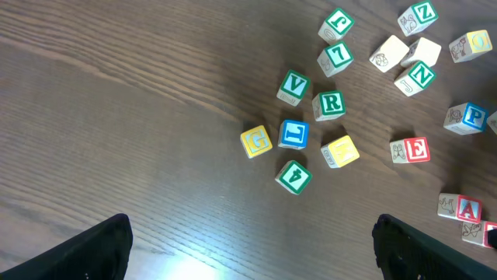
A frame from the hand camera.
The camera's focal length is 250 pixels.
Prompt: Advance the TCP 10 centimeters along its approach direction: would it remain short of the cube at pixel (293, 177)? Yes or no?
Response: yes

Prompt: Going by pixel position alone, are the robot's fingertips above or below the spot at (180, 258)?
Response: above

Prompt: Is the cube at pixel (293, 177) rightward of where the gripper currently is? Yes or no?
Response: yes

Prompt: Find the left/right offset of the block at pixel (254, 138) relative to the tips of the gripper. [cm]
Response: right: 0.5

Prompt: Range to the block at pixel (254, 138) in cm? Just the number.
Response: 29.9

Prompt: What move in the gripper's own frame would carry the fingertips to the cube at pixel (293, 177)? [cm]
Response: right: 5.1, down: 9.7, forward: 17.6

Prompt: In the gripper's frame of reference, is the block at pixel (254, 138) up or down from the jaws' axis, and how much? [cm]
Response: down: 5.8

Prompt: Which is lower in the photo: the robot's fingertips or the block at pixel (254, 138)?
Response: the robot's fingertips

